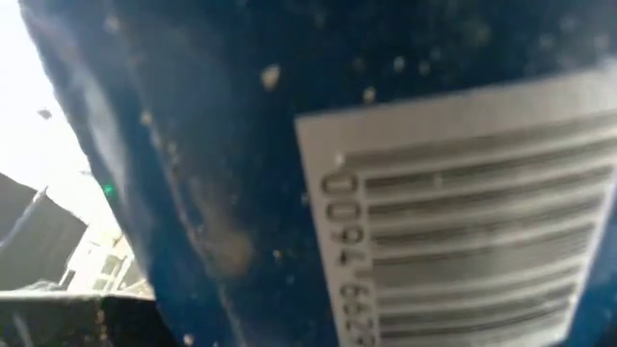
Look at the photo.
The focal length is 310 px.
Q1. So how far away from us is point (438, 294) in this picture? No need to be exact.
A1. 4cm

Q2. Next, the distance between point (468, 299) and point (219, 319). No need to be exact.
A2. 3cm

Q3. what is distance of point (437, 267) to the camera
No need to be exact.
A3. 4cm

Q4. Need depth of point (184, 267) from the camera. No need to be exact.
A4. 4cm

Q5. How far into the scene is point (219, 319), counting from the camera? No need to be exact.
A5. 5cm

